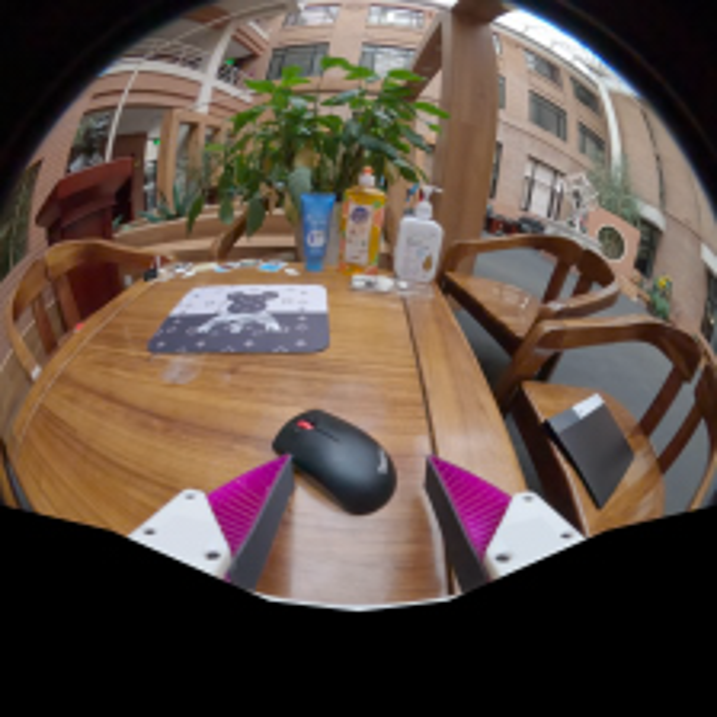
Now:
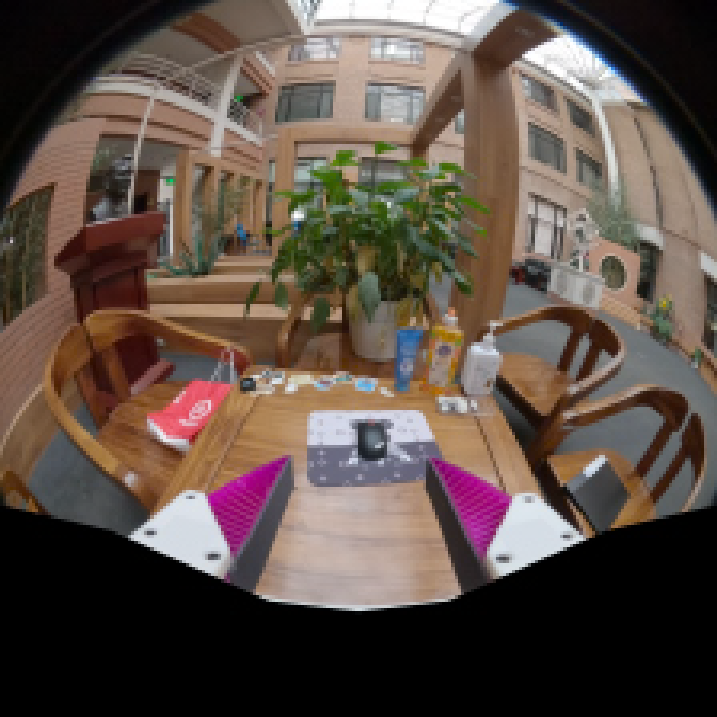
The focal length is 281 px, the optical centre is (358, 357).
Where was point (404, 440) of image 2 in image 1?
[284, 309]
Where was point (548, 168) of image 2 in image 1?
[549, 134]
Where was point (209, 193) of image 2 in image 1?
[194, 148]
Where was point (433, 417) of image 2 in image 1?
[340, 294]
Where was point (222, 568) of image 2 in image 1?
on the gripper
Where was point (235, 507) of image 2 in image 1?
on the gripper
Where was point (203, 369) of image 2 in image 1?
hidden
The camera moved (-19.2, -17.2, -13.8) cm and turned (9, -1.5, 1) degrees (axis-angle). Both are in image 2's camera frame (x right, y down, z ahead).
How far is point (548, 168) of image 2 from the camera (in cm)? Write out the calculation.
Match in image 1: (549, 134)
Lens distortion: too large to triangulate
Estimated depth ≈ 473.2 cm
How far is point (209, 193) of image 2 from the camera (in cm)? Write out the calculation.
Match in image 1: (194, 148)
Lens distortion: too large to triangulate
Estimated depth ≈ 459.3 cm
